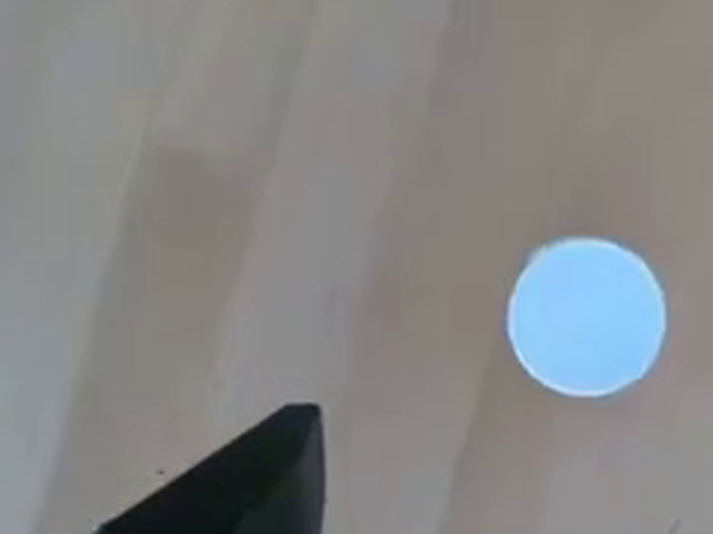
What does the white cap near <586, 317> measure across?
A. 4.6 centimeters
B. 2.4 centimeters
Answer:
A.
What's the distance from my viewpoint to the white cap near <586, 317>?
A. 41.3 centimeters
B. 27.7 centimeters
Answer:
B.
